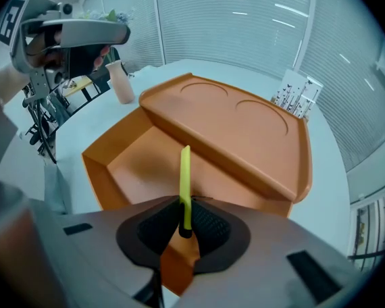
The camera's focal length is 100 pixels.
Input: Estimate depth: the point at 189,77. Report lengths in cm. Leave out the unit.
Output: 19.0
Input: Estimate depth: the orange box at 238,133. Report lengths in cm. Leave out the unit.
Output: 11.2
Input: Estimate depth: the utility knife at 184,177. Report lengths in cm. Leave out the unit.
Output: 11.9
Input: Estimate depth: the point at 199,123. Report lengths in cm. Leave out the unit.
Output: 12.1
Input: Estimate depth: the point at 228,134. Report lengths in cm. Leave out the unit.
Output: 11.2
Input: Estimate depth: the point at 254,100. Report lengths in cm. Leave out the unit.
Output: 14.6
